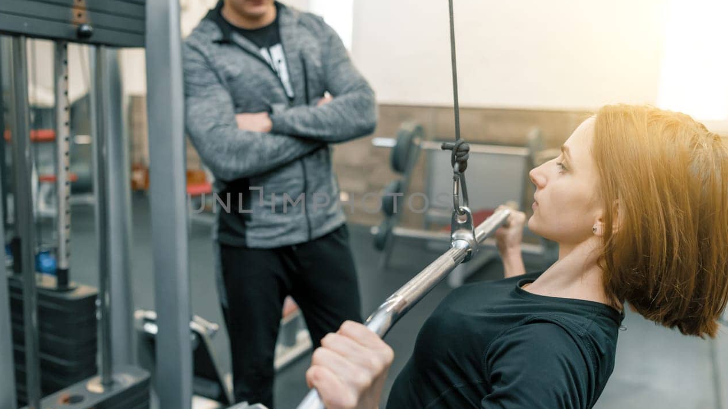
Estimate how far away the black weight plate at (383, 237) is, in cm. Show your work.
Edges: (390, 221), (375, 249)
Real span ≈ 16.8 cm
Apparent span = √((390 - 375)² + (249 - 221)²) = 32 px
Focal length ≈ 570 px
Distance from the camera = focal length · real span / apparent span = 570 · 16.8 / 32 = 299.2 cm
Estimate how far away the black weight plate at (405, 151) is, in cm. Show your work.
Edges: (415, 122), (397, 174)
Real span ≈ 29.6 cm
Apparent span = √((415 - 397)² + (174 - 122)²) = 55 px
Distance from the camera = focal length · real span / apparent span = 570 · 29.6 / 55 = 306.8 cm
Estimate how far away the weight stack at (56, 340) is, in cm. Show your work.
Edges: (43, 274), (43, 397)
Real span ≈ 27.3 cm
Apparent span = 397 - 274 = 123 px
Distance from the camera = focal length · real span / apparent span = 570 · 27.3 / 123 = 126.5 cm
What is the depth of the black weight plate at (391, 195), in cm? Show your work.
Edges: (398, 179), (385, 216)
Real span ≈ 20.5 cm
Apparent span = √((398 - 385)² + (216 - 179)²) = 39 px
Distance from the camera = focal length · real span / apparent span = 570 · 20.5 / 39 = 299.6 cm
